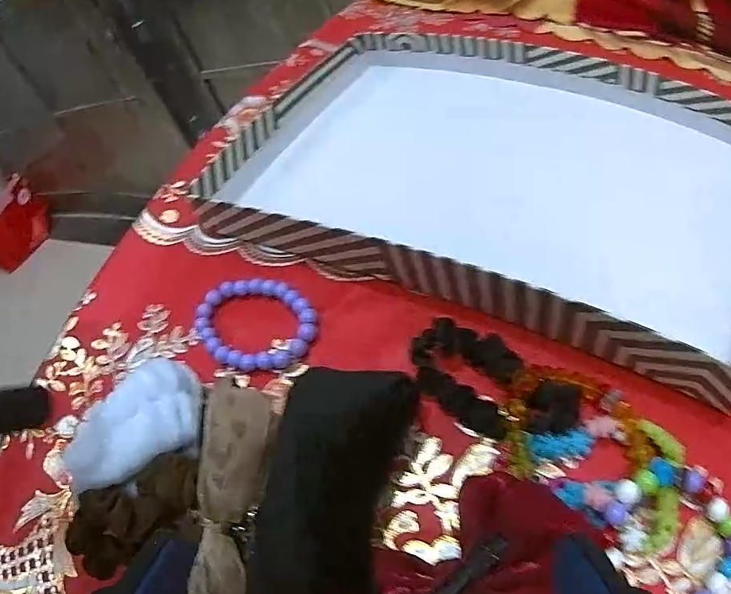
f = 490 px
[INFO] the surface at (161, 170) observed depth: 146 cm
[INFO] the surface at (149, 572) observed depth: 8 cm
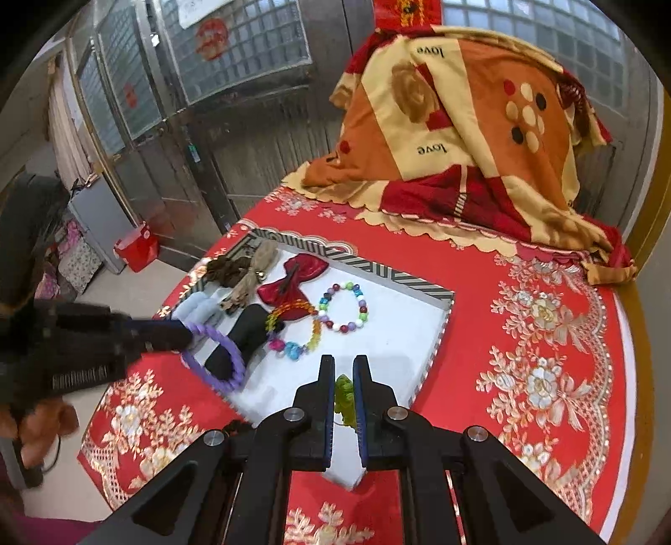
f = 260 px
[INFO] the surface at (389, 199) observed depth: 43 cm
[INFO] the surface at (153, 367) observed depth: 31 cm
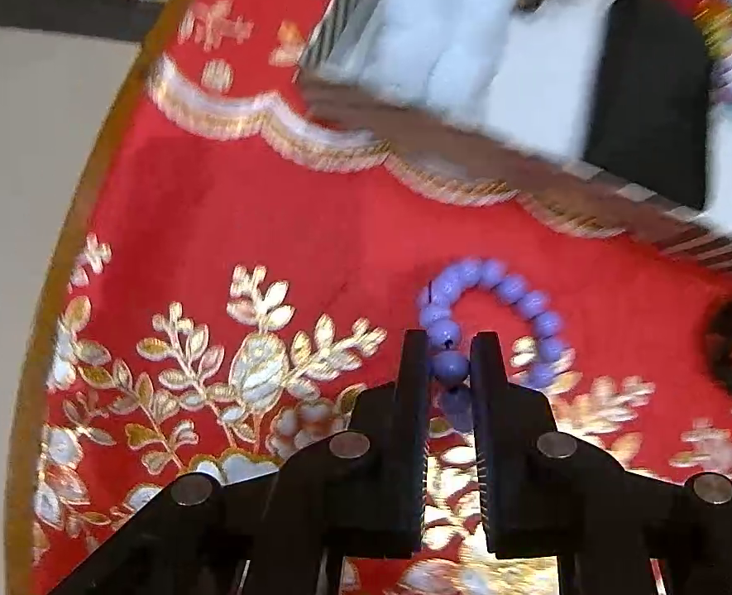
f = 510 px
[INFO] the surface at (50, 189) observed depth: 104 cm
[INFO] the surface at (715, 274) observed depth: 18 cm
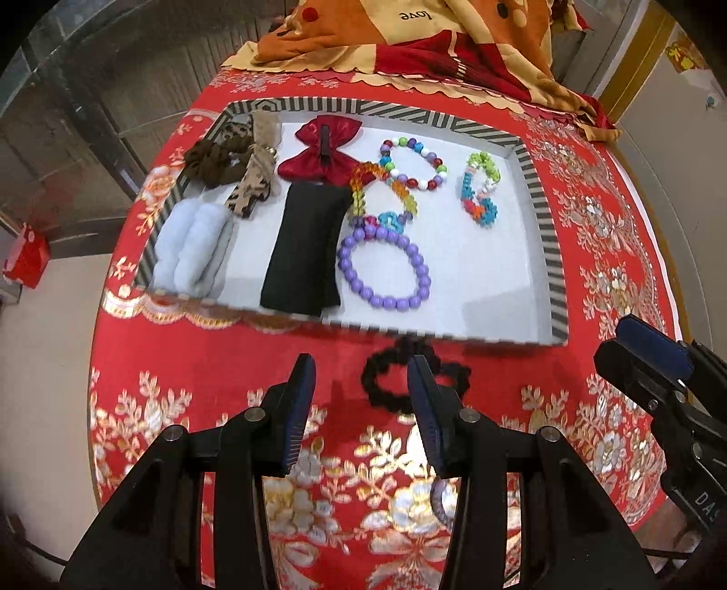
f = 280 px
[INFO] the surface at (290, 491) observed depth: 16 cm
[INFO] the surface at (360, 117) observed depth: 25 cm
